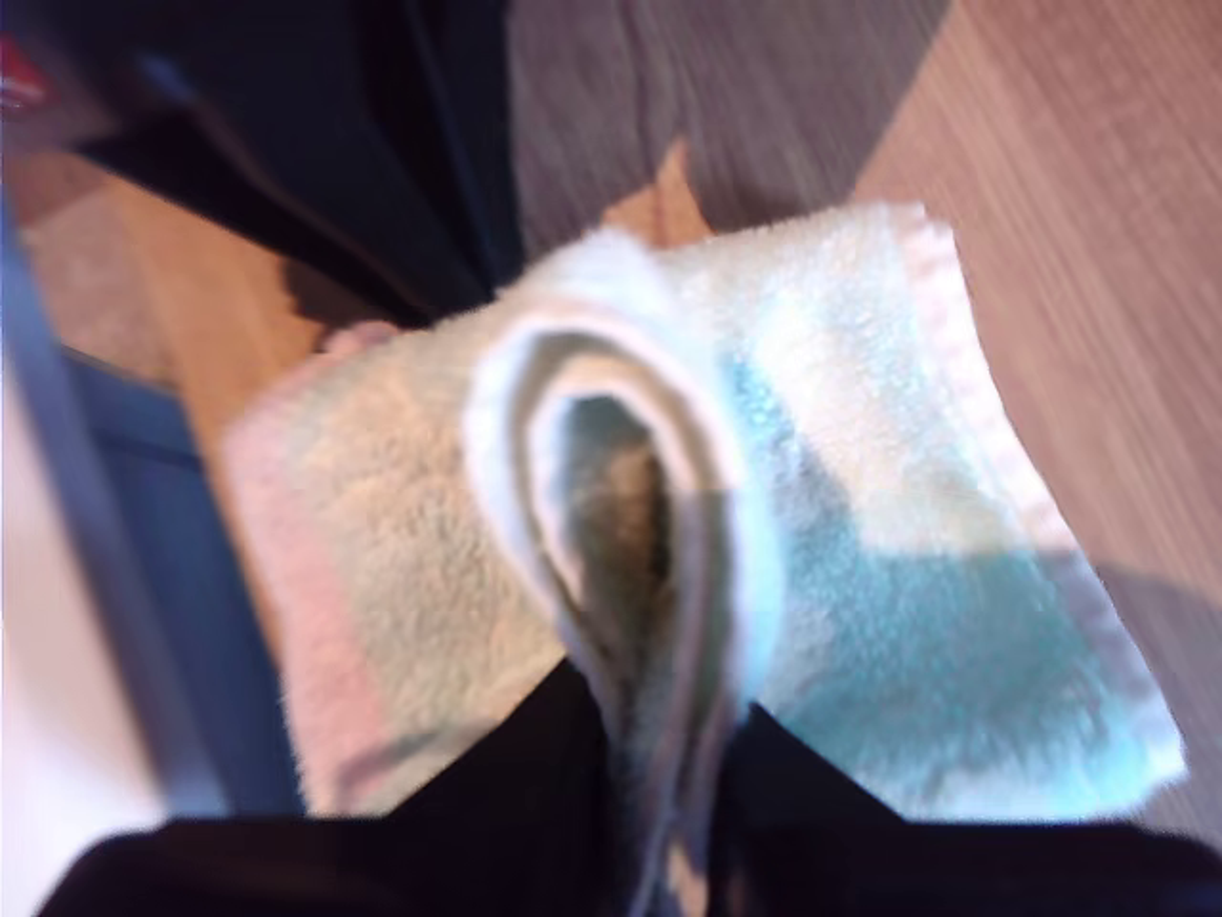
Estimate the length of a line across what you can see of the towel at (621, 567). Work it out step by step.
Real size ≈ 13.1 cm
Edge pixels: (283, 632), (1044, 487)
Size in pixels = √((1044 - 283)² + (632 - 487)²) = 775 px
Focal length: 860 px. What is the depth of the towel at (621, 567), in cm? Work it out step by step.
Depth = focal length · real size / size in pixels = 860 · 13.1 / 775 = 14.5 cm
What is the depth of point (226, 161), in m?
0.14
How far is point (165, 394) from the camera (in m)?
0.19
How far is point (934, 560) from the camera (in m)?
0.14
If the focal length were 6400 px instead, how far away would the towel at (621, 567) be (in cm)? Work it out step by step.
Depth = focal length · real size / size in pixels = 6400 · 13.1 / 775 = 108.2 cm
